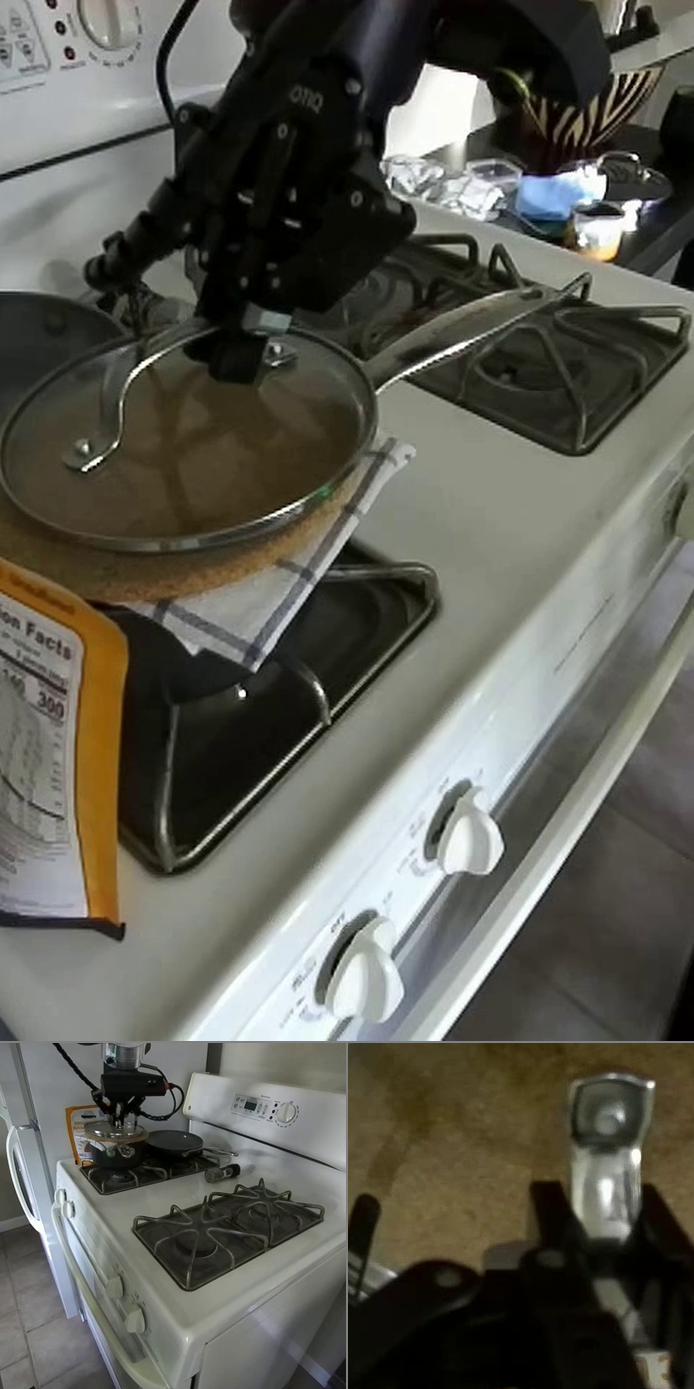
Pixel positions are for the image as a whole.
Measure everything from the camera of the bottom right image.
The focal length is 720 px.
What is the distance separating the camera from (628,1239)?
15.4 centimetres

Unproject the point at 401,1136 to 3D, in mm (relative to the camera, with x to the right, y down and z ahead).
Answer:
(-31, -21, 185)

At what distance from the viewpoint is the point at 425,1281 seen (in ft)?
0.392

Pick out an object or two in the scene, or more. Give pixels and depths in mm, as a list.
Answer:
- arched metal handle [611, 1119]: 152 mm

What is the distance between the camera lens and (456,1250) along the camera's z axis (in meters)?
0.230

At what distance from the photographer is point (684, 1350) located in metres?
0.130

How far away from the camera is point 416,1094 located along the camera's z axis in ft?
0.564

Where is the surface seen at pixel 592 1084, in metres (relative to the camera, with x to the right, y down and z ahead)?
(0.015, -0.027, 0.149)

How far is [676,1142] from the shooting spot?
18.7cm

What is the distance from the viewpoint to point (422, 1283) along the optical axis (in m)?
0.119

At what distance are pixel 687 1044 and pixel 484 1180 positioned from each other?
6.9 centimetres

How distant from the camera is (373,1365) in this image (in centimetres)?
9.8

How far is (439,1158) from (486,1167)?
13 millimetres

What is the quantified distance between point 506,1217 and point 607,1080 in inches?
3.02

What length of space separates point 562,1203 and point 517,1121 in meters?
0.033
